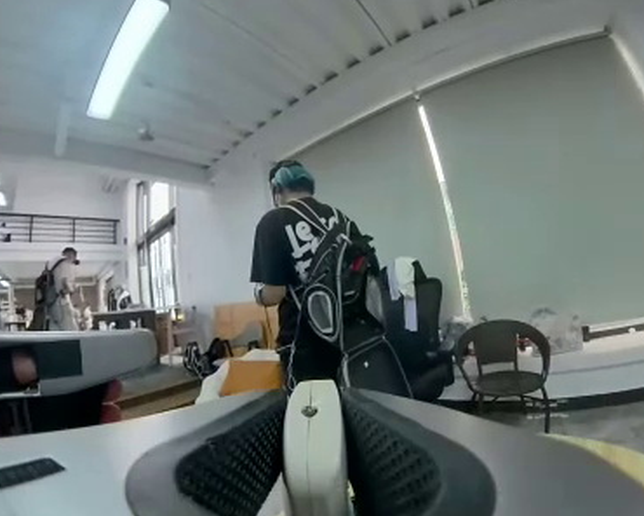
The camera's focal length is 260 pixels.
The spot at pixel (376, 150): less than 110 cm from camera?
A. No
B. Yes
A
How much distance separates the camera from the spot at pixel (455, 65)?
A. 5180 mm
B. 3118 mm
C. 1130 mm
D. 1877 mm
D
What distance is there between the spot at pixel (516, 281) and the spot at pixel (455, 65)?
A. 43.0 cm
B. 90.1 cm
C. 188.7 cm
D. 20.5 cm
C
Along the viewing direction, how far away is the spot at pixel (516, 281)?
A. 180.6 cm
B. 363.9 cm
A
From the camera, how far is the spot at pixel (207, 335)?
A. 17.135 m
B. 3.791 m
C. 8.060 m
B
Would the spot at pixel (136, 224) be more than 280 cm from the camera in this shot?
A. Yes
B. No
A
